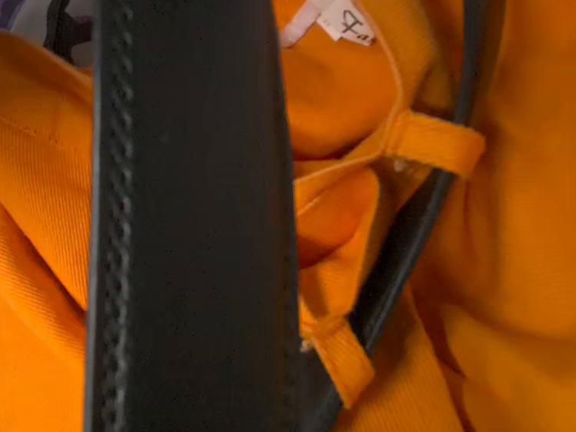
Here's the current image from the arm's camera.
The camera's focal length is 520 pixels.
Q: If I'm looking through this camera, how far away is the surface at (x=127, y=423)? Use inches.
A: 2.6
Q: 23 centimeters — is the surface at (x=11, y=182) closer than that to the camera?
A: yes
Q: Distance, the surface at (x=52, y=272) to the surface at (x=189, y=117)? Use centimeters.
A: 13.7
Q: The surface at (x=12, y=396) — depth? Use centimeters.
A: 24.3
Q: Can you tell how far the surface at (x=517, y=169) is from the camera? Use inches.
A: 6.4
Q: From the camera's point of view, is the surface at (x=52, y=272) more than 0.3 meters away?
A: no
